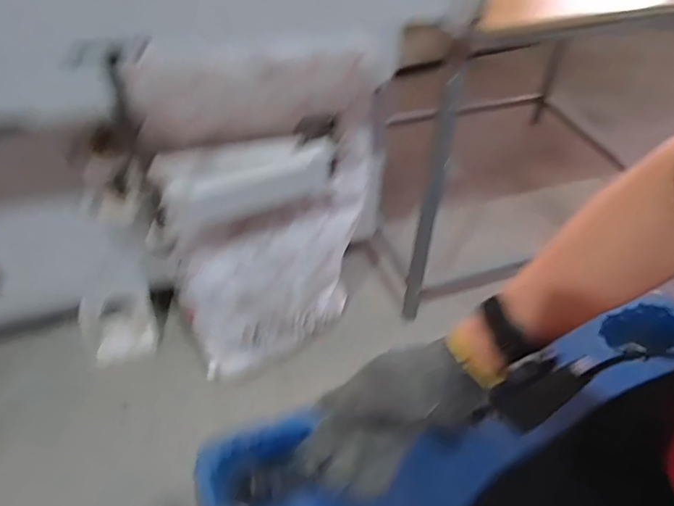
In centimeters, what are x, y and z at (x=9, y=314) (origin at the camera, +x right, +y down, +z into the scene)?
(-73.3, 13.9, 116.5)

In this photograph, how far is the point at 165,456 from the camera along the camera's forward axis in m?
1.011

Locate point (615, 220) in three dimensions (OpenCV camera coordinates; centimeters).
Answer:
(18.4, -2.1, 32.0)

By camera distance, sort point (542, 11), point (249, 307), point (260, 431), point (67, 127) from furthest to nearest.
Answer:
point (542, 11), point (249, 307), point (260, 431), point (67, 127)

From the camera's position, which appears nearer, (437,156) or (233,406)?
(233,406)

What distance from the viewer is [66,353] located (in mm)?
1330

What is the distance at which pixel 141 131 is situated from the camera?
913mm

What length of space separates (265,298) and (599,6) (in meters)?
1.485

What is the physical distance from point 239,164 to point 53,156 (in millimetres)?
321

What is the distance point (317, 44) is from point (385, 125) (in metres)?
0.824

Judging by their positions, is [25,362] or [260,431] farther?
[25,362]

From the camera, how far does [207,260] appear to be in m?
1.102

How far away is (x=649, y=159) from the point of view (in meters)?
0.308

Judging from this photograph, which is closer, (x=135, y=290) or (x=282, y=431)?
(x=282, y=431)

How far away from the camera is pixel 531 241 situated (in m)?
1.623

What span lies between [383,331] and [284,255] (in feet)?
1.176

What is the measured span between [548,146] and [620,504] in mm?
1565

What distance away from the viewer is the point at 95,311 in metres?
1.242

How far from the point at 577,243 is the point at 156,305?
3.670ft

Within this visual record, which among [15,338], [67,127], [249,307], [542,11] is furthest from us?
[542,11]

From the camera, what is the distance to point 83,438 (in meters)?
1.268

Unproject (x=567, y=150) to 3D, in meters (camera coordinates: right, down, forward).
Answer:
(0.906, -0.402, 1.918)

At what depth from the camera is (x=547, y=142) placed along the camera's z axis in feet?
6.315
